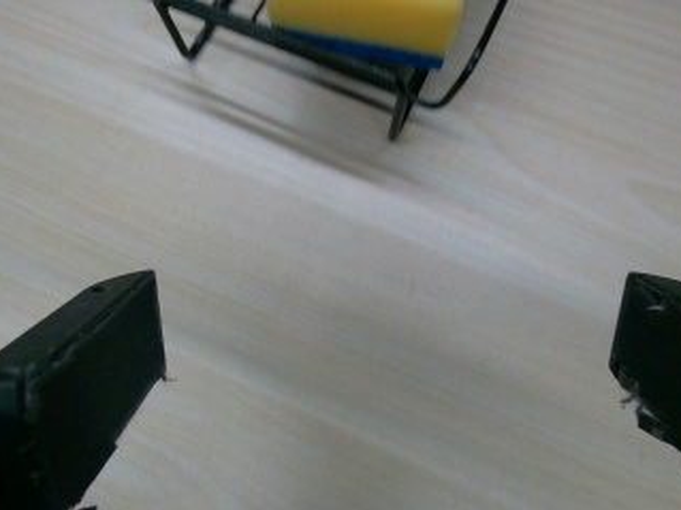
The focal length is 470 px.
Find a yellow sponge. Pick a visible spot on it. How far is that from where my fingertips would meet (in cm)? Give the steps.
Where the fingertips would meet: pixel (379, 282), depth ≈ 11.2 cm
Yellow sponge: pixel (402, 30), depth ≈ 16.6 cm
Ahead = object depth - fingertip depth = 16.6 - 11.2 = 5.4 cm
Right of the fingertips ≈ 1.3 cm
Down from the fingertips ≈ -8.7 cm
Total distance = sqrt(ahead^2 + right^2 + down^2) = sqrt(5.4^2 + 1.3^2 + (-8.7)^2) = 10.3 cm
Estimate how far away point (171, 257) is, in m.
0.20
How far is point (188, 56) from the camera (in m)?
0.22
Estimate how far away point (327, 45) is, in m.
0.18
